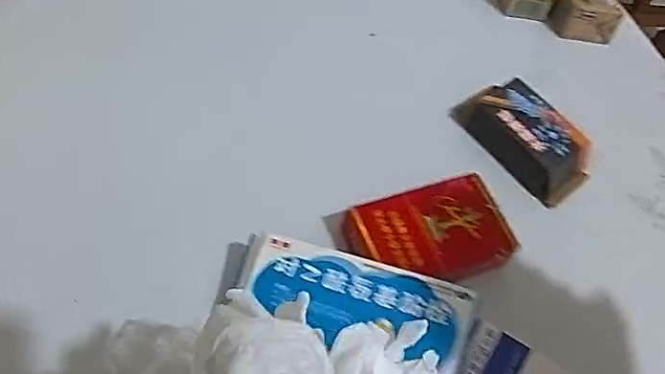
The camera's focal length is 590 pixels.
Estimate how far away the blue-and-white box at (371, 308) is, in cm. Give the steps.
Physical span ≈ 11.0 cm
Edge pixels: (243, 271), (466, 336)
Span in pixels = sqrt((466 - 243)^2 + (336 - 271)^2) = 232 px
Depth = focal length * physical span / span in pixels = 590 * 11.0 / 232 = 28.0 cm
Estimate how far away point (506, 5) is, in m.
0.435
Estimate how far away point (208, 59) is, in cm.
38.9
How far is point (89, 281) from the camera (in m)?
0.305
